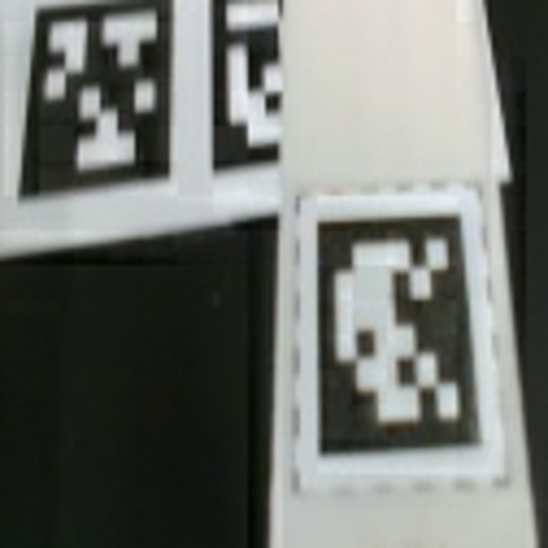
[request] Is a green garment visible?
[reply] No.
[request] Given 50 centimetres, is the surface at (528, 76) nearer the camera than that?
[reply] Yes.
[request] Camera-to-surface at (193, 484) range? Reply in plain English.
[reply] Around 19.7 centimetres.
